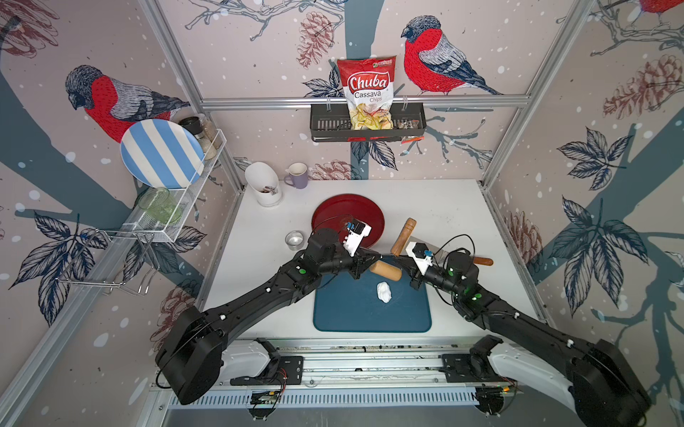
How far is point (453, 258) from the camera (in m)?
0.634
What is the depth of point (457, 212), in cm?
113.6
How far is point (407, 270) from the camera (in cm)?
75.8
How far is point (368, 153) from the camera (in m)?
1.180
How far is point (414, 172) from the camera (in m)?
1.243
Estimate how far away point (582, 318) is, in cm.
77.3
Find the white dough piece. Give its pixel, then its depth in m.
(384, 292), 0.873 m
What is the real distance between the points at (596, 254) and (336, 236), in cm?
73.5
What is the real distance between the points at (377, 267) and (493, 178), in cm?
83.5
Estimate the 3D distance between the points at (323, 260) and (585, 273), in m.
0.772
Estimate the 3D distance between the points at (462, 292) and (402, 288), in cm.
30.0
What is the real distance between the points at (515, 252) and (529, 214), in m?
0.172
